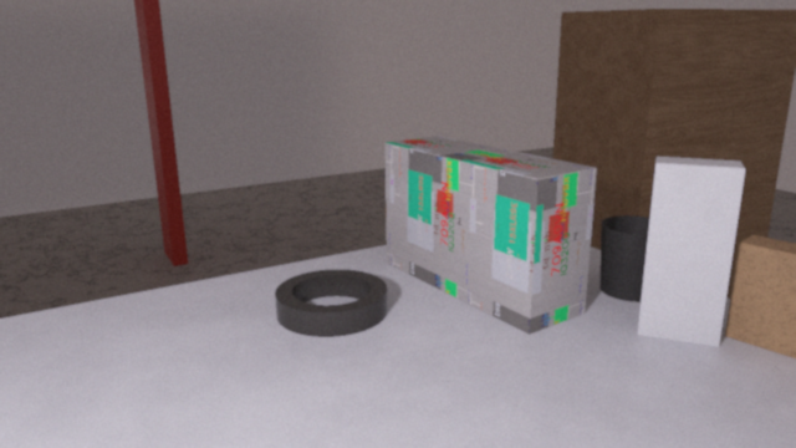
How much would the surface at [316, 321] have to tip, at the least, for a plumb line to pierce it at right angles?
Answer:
90 deg
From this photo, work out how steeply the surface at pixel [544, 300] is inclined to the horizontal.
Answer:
90 deg
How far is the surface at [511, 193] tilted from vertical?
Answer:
0 deg
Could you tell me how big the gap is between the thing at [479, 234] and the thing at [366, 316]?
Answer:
0.065 m
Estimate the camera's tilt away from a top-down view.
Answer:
73 deg
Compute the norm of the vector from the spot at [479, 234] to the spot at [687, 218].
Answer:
0.181 m
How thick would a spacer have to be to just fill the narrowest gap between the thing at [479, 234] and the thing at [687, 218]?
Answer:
0.049 m
